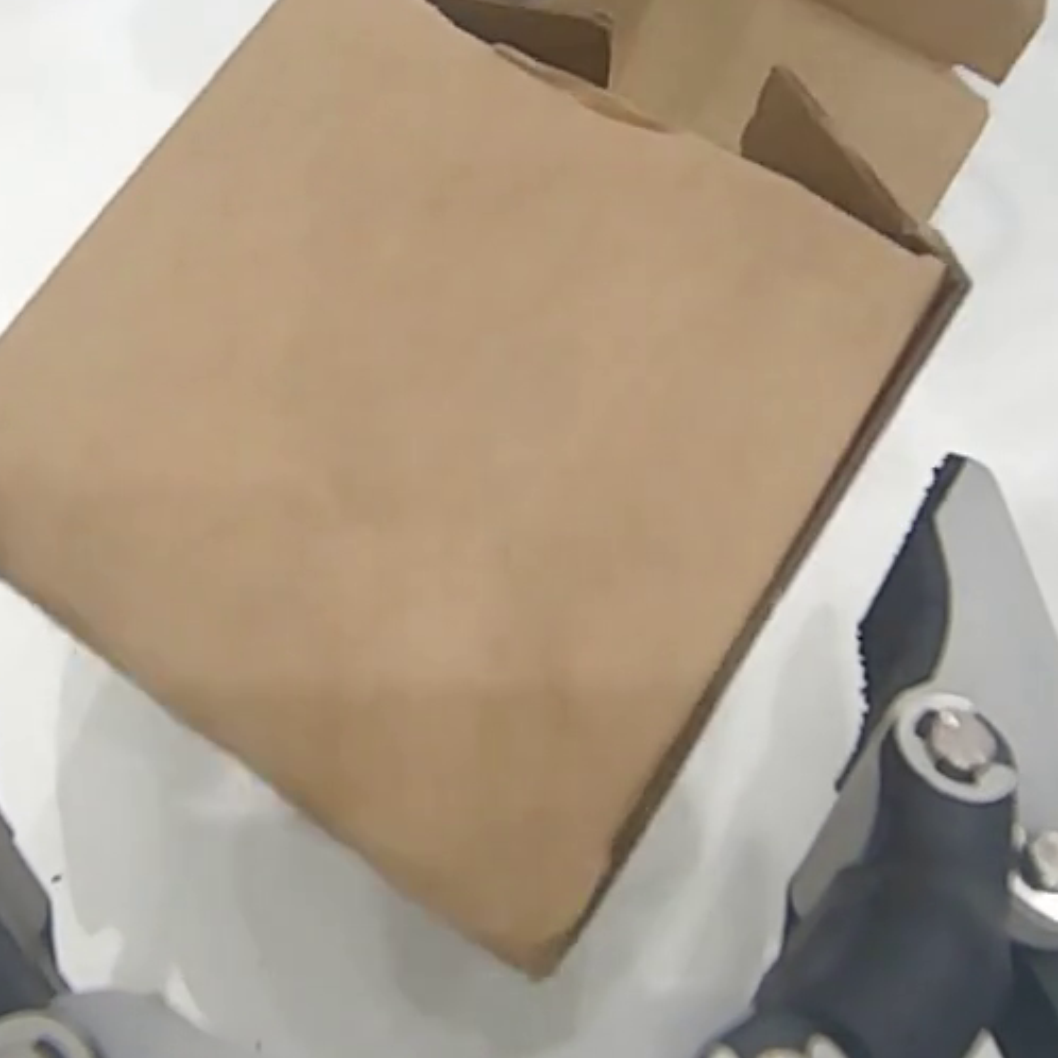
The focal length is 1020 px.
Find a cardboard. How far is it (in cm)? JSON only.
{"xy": [462, 379], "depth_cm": 10.7}
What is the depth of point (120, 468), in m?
0.107
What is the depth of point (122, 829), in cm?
16.4
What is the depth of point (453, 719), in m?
0.098
